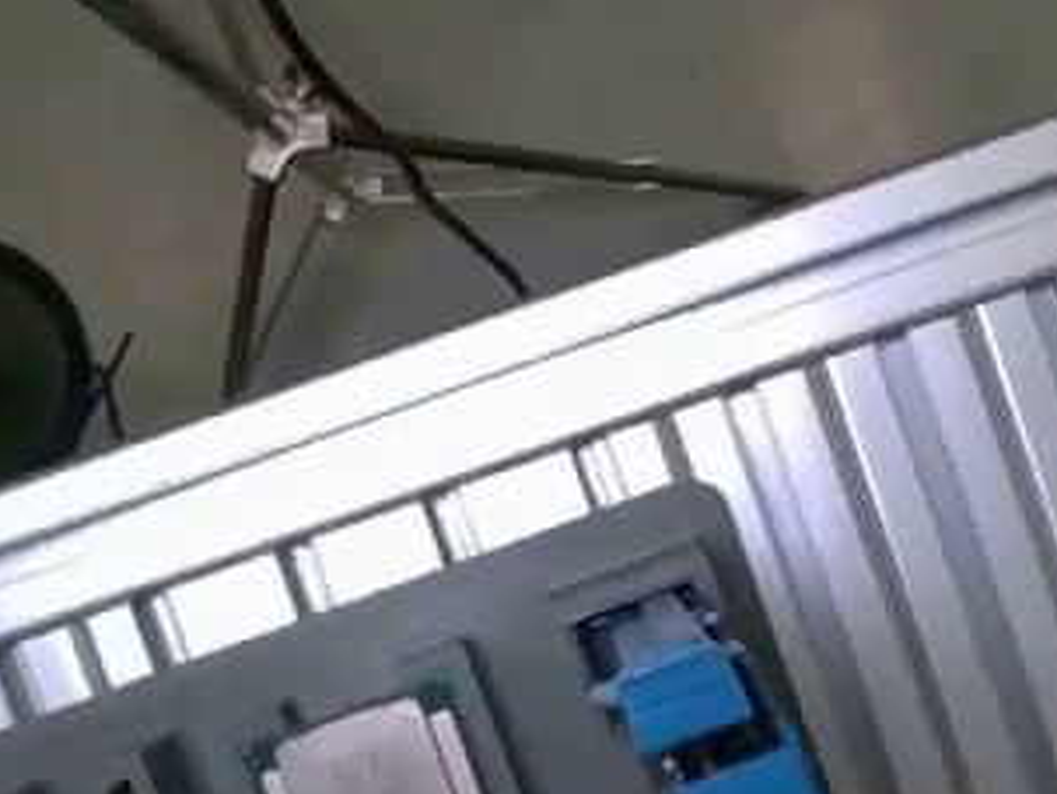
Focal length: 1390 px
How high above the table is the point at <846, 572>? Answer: Its height is 0.0 cm.
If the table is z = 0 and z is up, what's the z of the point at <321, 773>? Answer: Its height is 2.1 cm.
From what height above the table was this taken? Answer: It's 34.8 cm up.
